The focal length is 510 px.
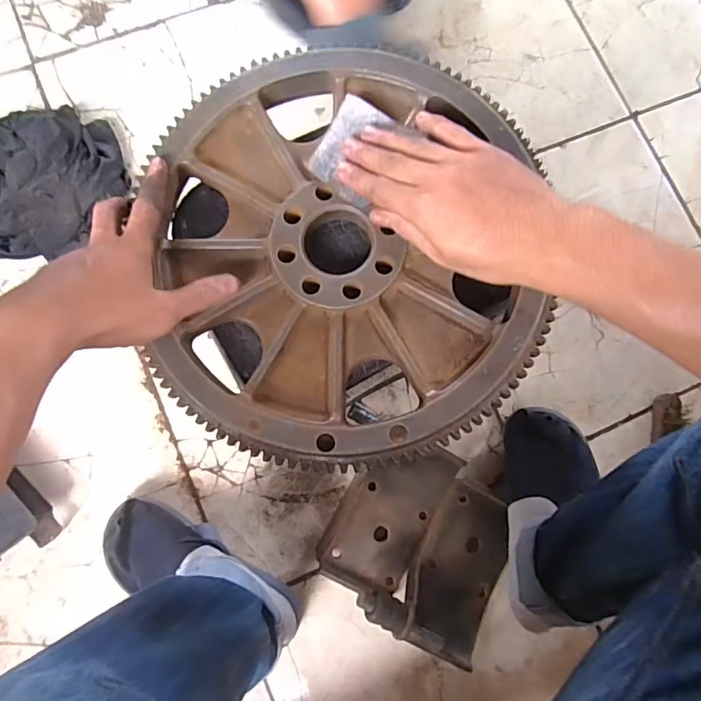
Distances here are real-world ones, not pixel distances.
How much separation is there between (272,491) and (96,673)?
367 millimetres

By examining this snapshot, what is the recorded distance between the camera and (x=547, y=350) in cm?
70.6

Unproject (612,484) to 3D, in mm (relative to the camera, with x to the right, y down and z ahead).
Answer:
(237, 121, 460)

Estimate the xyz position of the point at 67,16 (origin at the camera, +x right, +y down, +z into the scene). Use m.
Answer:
(-0.415, -0.489, 0.743)

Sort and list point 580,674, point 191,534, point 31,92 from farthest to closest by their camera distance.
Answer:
1. point 31,92
2. point 191,534
3. point 580,674

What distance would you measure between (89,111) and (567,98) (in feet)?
2.290

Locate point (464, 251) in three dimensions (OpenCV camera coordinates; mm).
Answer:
(70, -61, 312)

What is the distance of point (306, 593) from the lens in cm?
63.1

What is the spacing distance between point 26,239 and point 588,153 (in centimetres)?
79.9

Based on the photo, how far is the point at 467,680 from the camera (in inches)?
24.67

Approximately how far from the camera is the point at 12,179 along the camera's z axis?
2.194 feet

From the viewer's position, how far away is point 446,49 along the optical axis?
77.3 cm

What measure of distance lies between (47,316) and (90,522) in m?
0.464

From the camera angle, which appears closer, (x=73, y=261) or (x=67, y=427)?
(x=73, y=261)

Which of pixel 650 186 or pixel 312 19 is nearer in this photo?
pixel 312 19

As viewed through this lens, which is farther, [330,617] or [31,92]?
[31,92]

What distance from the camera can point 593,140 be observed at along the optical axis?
77.0 centimetres

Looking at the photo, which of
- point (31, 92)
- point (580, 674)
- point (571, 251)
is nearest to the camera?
point (571, 251)

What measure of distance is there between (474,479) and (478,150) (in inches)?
17.27

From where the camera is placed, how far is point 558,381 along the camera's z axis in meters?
0.704

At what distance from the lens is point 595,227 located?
0.280 meters

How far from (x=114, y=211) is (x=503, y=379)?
0.297 metres

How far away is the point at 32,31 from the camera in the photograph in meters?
0.735
